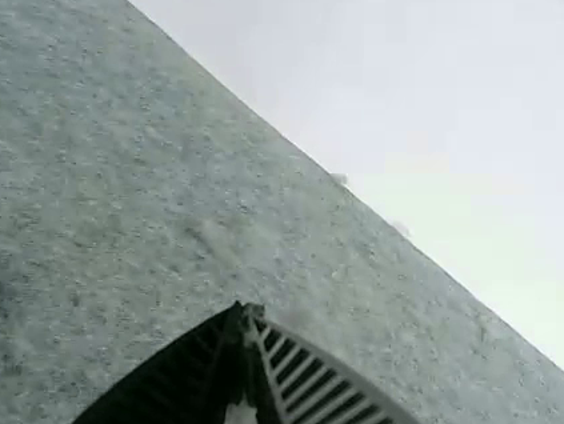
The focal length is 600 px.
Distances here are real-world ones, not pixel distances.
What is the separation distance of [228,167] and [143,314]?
142mm

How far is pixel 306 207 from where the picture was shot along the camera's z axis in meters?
0.40

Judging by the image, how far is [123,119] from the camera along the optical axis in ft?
1.13

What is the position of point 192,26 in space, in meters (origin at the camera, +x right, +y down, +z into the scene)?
(-0.066, -0.136, 0.448)

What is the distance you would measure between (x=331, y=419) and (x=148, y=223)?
217 mm

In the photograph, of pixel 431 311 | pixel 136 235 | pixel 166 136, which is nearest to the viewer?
pixel 136 235

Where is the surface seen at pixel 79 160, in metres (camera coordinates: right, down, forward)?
(-0.100, -0.025, 0.299)

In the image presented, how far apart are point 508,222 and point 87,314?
0.31m

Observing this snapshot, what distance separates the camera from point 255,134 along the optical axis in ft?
1.39

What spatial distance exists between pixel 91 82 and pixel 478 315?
0.31 m

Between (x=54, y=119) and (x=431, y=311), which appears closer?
(x=54, y=119)

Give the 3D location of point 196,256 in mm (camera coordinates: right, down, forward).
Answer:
(-43, 23, 302)

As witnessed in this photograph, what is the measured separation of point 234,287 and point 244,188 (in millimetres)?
86

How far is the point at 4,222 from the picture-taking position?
0.25 metres

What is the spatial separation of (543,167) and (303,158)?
0.17 metres

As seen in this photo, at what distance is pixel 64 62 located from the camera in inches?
13.70

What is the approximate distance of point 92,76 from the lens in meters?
0.36

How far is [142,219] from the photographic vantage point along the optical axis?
0.974 ft

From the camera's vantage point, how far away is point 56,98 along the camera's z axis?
321 millimetres

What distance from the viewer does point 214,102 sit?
0.42 metres

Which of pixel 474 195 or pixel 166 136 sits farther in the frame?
pixel 474 195

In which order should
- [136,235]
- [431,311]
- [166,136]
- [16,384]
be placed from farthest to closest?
1. [431,311]
2. [166,136]
3. [136,235]
4. [16,384]

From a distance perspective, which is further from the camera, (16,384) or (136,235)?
(136,235)
